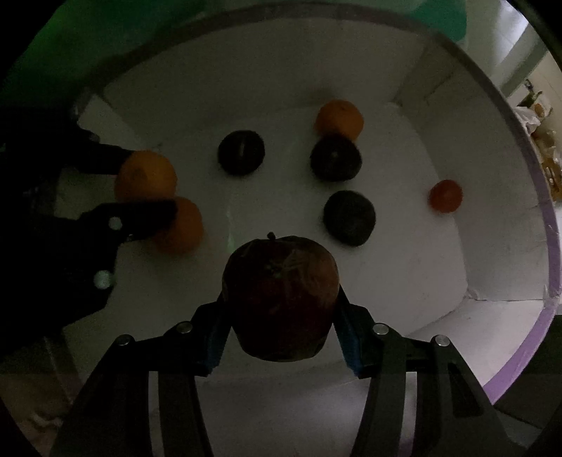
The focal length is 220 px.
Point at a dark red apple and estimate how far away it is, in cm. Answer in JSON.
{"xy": [280, 286], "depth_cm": 8.6}
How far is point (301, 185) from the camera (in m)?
0.189
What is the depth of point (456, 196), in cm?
16.0
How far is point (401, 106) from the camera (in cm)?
19.9
